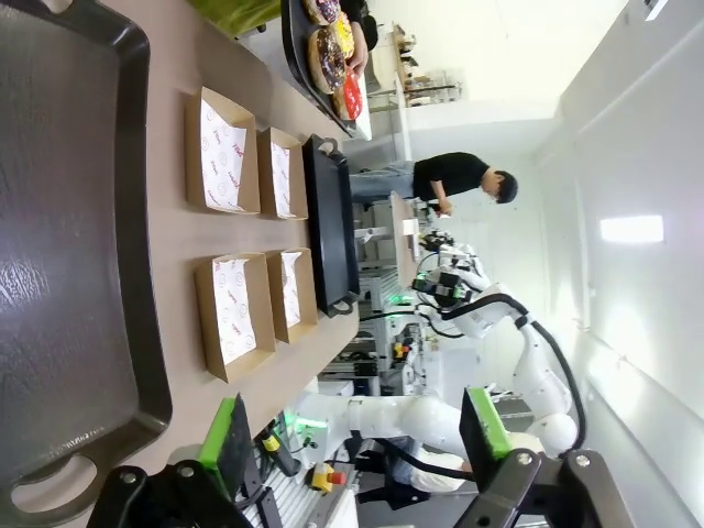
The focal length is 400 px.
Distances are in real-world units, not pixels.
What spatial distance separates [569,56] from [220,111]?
4064mm

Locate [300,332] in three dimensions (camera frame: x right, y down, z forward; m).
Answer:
(-0.088, 0.109, 0.679)

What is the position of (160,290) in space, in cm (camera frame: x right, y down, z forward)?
(-19.2, 2.2, 36.8)

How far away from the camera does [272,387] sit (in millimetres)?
587

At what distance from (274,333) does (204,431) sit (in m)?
0.211

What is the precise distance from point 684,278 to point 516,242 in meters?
2.573

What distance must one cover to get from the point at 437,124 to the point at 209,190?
13.316 ft

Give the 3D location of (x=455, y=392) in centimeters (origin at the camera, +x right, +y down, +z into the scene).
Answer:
(67.3, 79.5, 244.3)

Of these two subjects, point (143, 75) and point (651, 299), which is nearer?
point (143, 75)

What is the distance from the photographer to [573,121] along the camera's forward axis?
325.3 cm

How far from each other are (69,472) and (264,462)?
0.650 m

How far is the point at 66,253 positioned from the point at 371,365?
2.427 meters

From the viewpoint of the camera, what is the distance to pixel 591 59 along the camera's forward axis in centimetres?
265.6

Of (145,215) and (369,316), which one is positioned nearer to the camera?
(145,215)

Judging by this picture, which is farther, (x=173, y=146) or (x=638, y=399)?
(x=638, y=399)

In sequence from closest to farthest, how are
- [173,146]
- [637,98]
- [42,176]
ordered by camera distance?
1. [42,176]
2. [173,146]
3. [637,98]

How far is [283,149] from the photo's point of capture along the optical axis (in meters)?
0.687

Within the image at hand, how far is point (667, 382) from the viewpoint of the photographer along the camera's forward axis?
6.418ft

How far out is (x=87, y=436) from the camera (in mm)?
250

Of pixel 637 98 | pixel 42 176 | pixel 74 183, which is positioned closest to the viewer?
pixel 42 176

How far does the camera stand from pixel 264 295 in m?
0.539

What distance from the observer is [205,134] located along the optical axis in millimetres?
455

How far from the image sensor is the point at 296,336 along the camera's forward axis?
65.3 centimetres
